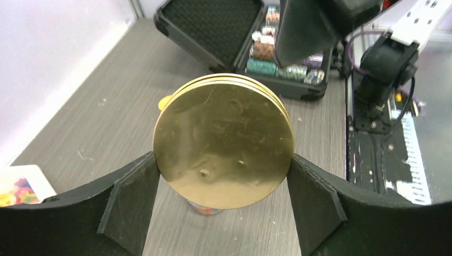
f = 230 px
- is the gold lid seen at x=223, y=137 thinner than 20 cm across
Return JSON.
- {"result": true}
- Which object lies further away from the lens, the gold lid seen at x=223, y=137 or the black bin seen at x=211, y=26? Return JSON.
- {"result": "black bin"}
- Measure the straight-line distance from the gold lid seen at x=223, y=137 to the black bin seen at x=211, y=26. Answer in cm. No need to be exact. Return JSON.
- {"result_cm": 53}
